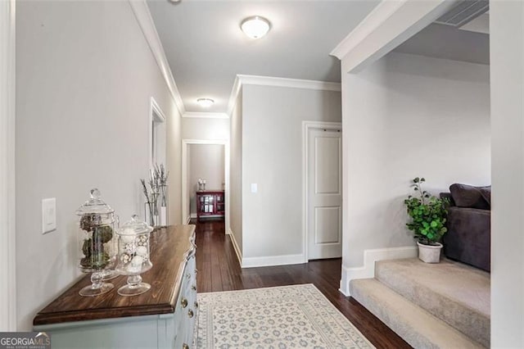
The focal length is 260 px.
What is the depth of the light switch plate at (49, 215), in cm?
98.8
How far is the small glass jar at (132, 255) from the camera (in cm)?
110.8
